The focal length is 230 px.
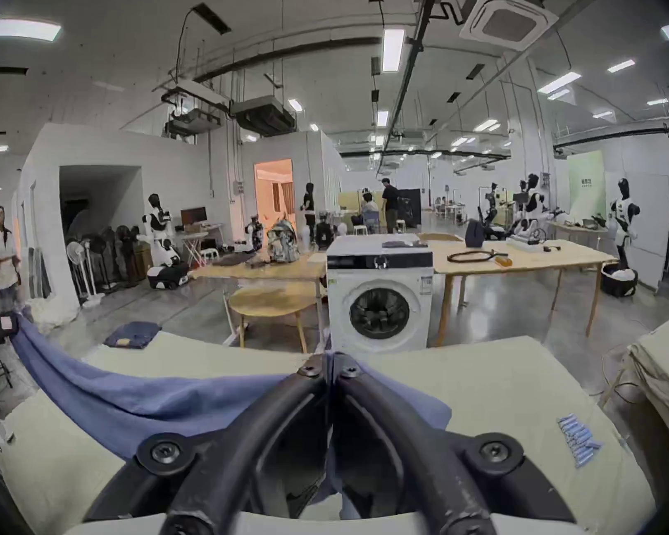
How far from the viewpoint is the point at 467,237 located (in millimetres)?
1641

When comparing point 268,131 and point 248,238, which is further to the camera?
point 268,131

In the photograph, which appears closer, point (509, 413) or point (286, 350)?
point (509, 413)

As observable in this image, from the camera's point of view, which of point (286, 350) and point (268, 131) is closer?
point (286, 350)

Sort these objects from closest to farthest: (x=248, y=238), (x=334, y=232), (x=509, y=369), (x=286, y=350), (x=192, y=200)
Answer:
(x=509, y=369) < (x=286, y=350) < (x=334, y=232) < (x=248, y=238) < (x=192, y=200)

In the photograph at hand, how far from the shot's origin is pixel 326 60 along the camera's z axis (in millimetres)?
4840

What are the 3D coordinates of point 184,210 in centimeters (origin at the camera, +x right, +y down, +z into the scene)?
(-338.7, -124.7, 447.7)

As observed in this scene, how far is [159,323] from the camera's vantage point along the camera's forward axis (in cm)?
213.7

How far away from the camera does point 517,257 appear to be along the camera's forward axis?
1.241 m

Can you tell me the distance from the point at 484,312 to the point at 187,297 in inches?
147.44

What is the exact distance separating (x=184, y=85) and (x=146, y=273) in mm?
3681

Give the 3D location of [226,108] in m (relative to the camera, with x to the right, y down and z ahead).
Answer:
(-2.560, -3.762, 4.327)

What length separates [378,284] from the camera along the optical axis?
1.259 meters

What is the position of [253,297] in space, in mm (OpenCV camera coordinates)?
(-645, 244, 1787)

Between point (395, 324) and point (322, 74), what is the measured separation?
7604 millimetres

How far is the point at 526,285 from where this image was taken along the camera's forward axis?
2.579 metres

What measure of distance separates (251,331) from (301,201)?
4.617 meters

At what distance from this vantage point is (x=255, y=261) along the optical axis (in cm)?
154.4

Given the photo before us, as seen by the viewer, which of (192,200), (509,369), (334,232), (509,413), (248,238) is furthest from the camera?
(192,200)

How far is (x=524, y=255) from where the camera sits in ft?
4.152

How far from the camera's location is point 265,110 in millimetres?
4236

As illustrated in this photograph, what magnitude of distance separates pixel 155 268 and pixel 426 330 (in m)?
3.955

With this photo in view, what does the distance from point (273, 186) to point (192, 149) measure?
98.89 inches
